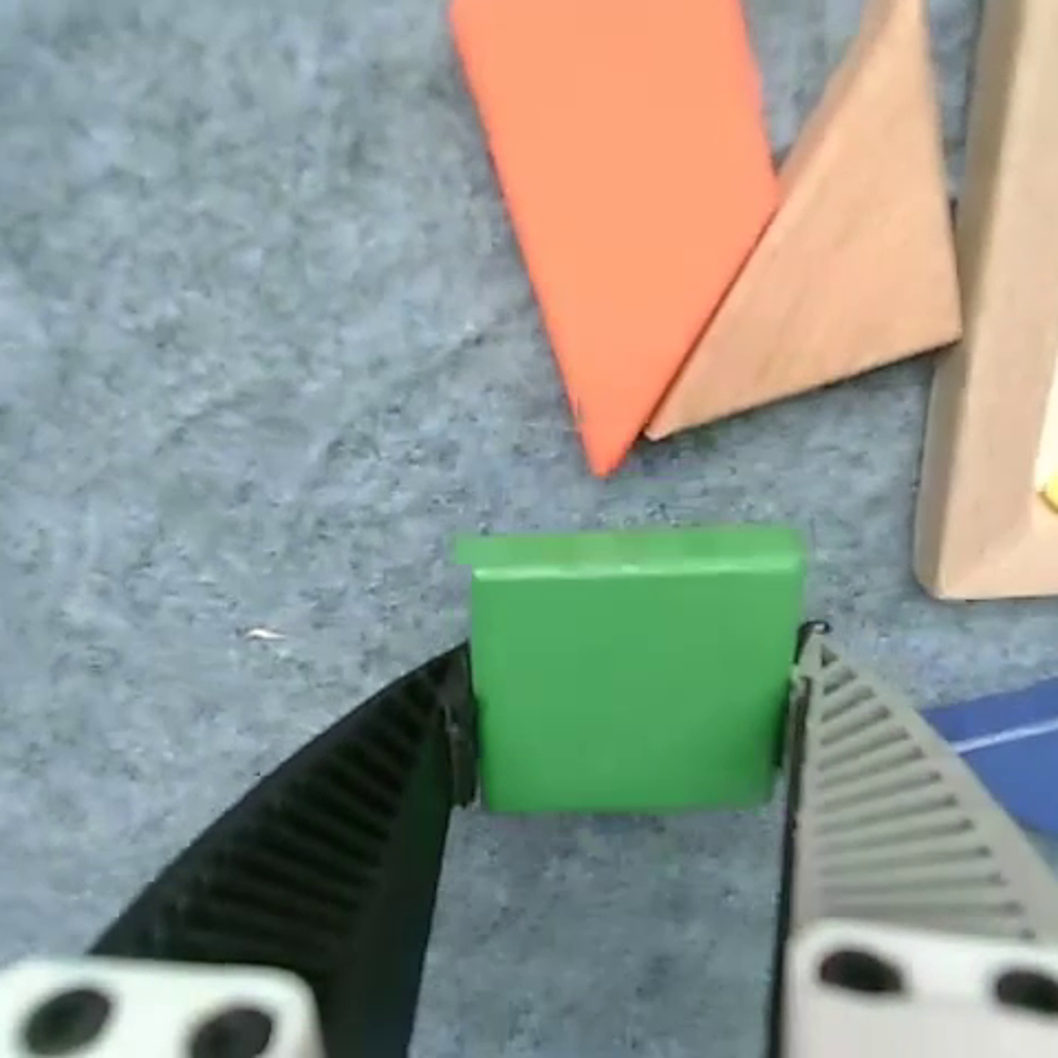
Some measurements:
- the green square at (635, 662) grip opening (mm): 38
